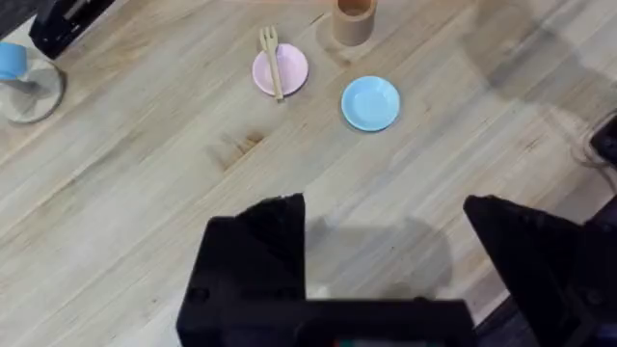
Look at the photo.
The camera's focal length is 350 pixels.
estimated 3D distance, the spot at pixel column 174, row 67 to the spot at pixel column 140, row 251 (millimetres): 267
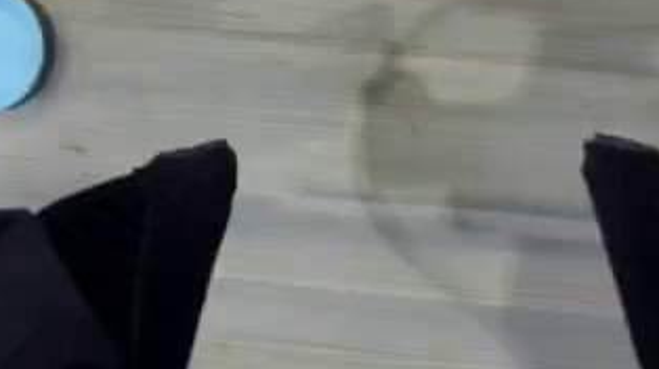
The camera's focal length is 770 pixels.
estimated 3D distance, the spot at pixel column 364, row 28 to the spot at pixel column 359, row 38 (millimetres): 7
